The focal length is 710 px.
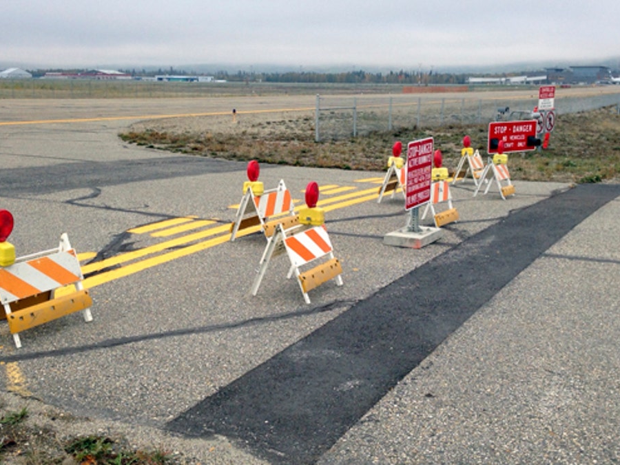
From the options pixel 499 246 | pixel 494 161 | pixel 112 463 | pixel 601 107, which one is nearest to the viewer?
pixel 112 463

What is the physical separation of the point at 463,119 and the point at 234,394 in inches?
1360

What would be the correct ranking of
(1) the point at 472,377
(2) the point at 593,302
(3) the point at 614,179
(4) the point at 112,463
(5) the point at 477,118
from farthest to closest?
(5) the point at 477,118
(3) the point at 614,179
(2) the point at 593,302
(1) the point at 472,377
(4) the point at 112,463

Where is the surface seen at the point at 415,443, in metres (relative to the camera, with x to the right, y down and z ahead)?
(0.63, 1.26, 4.25)

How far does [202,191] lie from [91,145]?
9.61 meters

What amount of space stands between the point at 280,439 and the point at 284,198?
5745mm

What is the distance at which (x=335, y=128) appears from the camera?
90.7ft

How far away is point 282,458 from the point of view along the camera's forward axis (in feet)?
13.3

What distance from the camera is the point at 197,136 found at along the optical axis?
24.3 metres

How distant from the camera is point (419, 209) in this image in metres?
11.1

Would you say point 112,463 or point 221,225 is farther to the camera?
point 221,225

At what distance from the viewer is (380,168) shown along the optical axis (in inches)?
706

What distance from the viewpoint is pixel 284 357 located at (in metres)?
5.56

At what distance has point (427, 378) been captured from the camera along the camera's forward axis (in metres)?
5.17

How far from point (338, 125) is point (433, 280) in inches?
820

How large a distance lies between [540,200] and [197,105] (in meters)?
37.8

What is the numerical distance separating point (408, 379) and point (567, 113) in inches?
1768

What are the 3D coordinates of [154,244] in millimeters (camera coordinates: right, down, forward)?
(-2013, 152, 9126)

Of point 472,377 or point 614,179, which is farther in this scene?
point 614,179

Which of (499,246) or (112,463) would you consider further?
(499,246)

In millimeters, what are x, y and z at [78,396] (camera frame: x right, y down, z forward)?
(-1579, 1117, 4785)

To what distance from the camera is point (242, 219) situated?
9.31 metres

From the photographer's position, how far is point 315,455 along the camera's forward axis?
13.4 ft
